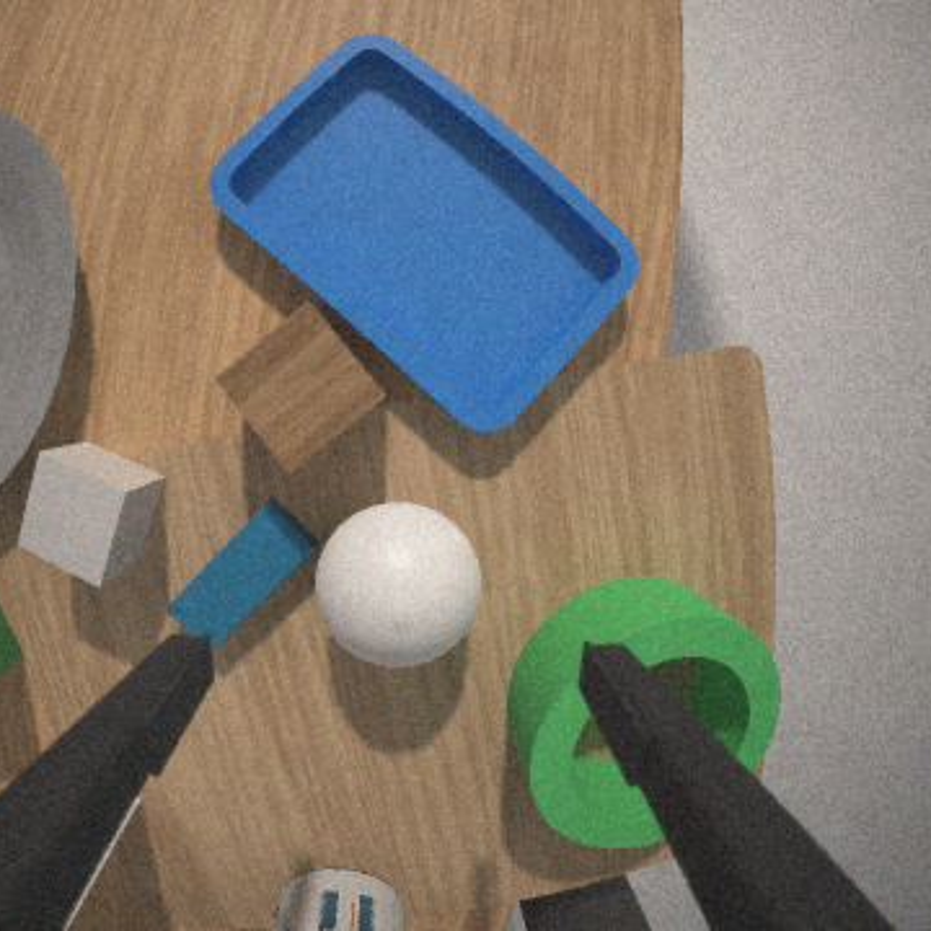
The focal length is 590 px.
### If the jaws kept going straight ahead, would they pass within 40 mm of the roll of tape at (655,637)? Format: JSON
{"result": false}

### Is the block at (89,510) to your left, gripper-wise? Format: JSON
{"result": true}

### Give the lateral move that would center the gripper on the cube at (298,386). I need it in millimetres. Format: JSON Count left as positive.
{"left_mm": 31}

### How far forward along the gripper's pointing direction does the ball at (396,585) sit relative to the gripper's fingertips? I need it in millimetres. Format: JSON
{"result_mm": 62}

### In the gripper's frame of reference, is the block at (89,510) up or down from the jaws' axis, and how much? I need it in millimetres. Format: JSON Count down as positive.
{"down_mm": -10}

### Is the block at (244,572) to your left, gripper-wise? Format: JSON
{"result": true}

